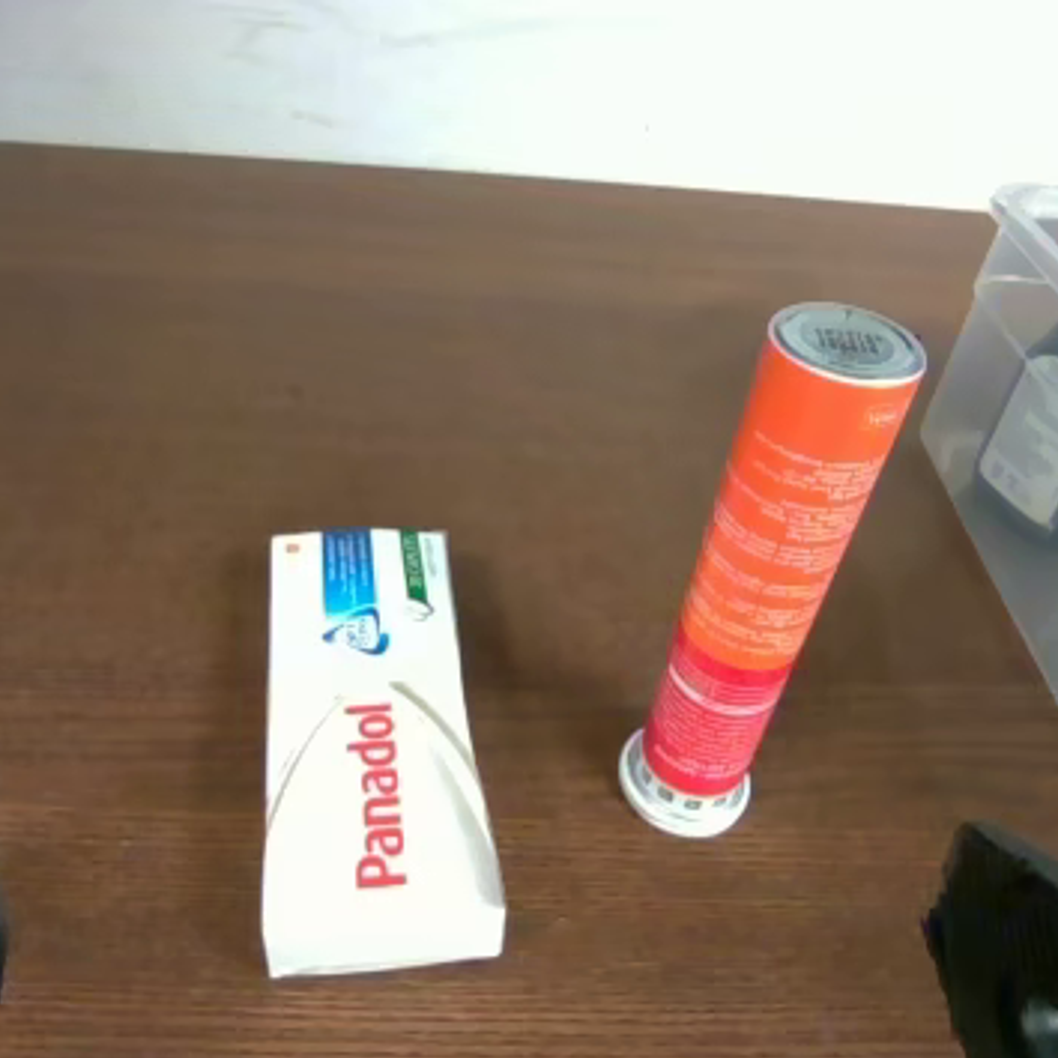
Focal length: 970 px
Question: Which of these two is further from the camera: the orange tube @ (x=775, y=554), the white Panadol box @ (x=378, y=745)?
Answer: The white Panadol box, by depth.

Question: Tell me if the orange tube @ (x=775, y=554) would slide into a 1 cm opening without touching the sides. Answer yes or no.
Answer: no

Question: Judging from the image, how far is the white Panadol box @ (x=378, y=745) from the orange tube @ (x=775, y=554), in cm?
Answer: I get 10.1 cm.

